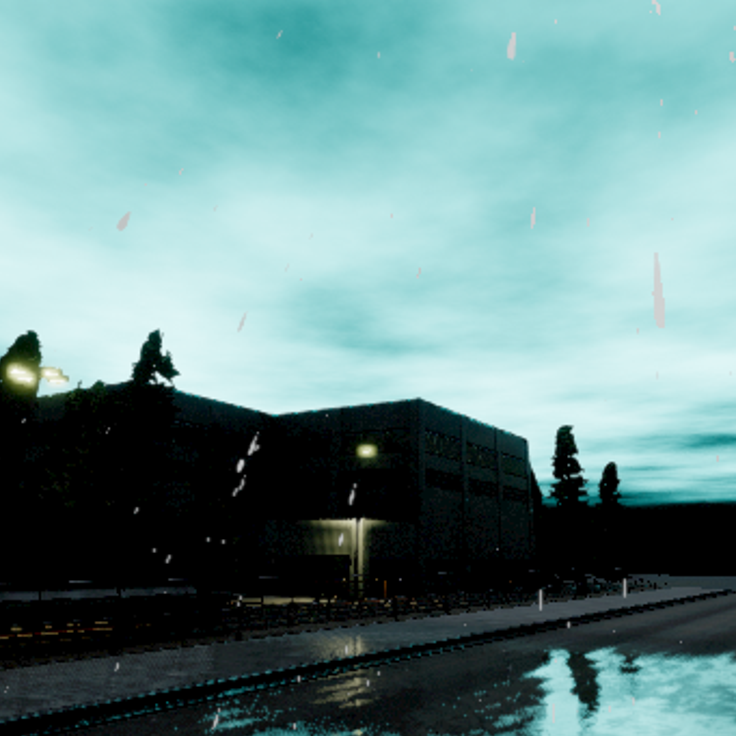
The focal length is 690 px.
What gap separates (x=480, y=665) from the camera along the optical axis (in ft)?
73.7

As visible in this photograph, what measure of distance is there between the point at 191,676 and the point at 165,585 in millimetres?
7444

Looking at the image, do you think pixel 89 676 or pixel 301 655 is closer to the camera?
pixel 89 676

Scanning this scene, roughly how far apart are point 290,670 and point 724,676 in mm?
12694

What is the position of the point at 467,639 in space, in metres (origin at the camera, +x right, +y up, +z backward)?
(3.82, -10.27, -27.71)

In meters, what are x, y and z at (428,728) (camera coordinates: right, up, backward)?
(1.20, -6.99, -14.40)

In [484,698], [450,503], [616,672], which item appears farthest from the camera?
[450,503]

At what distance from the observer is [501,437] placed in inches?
2870

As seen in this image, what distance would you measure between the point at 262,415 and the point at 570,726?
175 ft

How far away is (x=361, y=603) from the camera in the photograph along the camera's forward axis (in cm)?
4150

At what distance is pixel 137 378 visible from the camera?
1546 inches

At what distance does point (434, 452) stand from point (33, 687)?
4579 centimetres

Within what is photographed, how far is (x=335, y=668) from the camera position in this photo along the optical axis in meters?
21.0

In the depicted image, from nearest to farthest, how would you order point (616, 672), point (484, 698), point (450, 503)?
point (484, 698) < point (616, 672) < point (450, 503)

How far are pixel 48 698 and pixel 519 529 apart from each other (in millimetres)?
63111

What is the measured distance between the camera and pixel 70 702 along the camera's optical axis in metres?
14.8

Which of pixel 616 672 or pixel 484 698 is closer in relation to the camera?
pixel 484 698

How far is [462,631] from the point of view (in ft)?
97.4

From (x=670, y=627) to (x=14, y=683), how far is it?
101 ft

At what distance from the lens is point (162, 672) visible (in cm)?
1860

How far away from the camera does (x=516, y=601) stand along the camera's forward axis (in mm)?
48530

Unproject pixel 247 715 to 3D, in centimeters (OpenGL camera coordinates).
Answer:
(-250, -712, -1524)

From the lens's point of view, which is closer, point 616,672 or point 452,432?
point 616,672
